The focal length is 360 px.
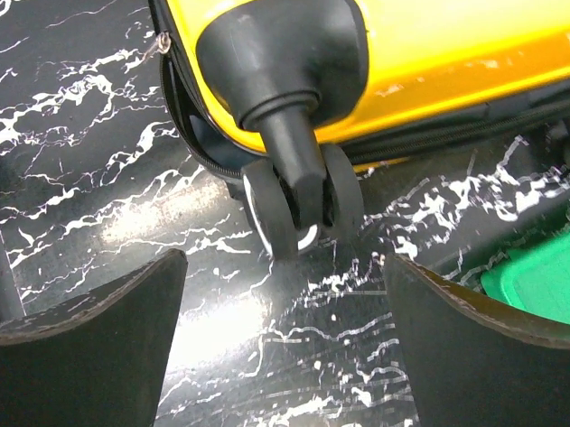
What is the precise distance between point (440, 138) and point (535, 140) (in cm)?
19.8

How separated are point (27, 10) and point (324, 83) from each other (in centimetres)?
41.7

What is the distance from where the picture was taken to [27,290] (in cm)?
35.8

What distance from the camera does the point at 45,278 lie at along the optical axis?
0.359 m

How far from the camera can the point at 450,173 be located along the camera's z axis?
1.203 feet

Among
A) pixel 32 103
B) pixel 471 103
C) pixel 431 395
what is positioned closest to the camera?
pixel 431 395

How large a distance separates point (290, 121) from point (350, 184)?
0.042m

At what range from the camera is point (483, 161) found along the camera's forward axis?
0.368 metres

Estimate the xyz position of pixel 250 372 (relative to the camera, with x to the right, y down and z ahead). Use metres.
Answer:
(-0.034, 0.157, 0.346)

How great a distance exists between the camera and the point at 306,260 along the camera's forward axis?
1.174 feet

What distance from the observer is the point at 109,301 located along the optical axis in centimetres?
9.2

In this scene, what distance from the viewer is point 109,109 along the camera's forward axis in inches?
14.91

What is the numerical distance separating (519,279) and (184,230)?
0.344 m

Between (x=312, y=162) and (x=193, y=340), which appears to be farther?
(x=193, y=340)

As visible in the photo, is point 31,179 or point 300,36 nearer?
point 300,36

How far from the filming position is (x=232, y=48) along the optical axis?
14.6cm

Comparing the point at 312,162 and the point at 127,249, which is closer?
the point at 312,162

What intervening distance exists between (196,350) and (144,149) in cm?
21.4

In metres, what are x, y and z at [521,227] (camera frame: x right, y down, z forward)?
(0.244, 0.015, 0.360)

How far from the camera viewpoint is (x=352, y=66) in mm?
156

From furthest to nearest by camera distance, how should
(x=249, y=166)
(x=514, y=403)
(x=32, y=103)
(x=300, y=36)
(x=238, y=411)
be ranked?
(x=32, y=103)
(x=238, y=411)
(x=249, y=166)
(x=300, y=36)
(x=514, y=403)

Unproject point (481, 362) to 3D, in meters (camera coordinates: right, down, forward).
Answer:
(0.042, 0.032, 0.075)

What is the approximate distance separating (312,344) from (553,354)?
0.313 meters
